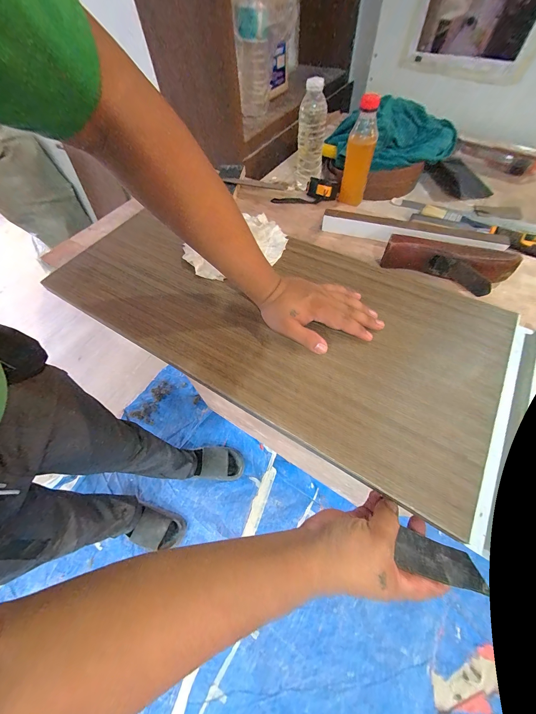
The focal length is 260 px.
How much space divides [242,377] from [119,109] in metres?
0.277

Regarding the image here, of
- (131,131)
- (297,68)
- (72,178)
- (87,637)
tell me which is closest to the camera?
(87,637)

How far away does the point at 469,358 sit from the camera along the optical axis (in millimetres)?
345

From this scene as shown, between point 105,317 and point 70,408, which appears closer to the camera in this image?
point 105,317

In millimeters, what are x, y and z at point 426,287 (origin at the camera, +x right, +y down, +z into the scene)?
(251, -111, 417)

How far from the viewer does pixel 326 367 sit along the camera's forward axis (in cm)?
35.2

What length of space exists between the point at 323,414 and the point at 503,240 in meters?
0.438

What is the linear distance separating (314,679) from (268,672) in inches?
5.21

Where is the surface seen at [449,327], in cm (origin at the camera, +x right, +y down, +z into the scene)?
(25.7, -4.2, 37.2)

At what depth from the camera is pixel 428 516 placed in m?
0.261

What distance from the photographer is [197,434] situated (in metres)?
1.101

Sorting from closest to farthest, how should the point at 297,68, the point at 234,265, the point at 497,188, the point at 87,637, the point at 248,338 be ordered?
the point at 87,637 < the point at 234,265 < the point at 248,338 < the point at 497,188 < the point at 297,68

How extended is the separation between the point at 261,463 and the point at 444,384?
83.3cm

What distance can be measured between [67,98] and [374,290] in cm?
39.2

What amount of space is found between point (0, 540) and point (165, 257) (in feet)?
1.671

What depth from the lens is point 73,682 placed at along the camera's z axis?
0.510 ft

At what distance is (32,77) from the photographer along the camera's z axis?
16.5 centimetres

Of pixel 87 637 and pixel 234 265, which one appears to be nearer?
pixel 87 637

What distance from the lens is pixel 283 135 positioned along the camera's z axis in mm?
762

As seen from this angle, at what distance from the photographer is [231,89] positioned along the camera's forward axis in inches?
25.13

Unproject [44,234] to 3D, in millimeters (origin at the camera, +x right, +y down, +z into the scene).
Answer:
(-1202, -658, 1411)

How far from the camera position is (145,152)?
0.227 m

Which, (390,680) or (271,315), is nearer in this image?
(271,315)
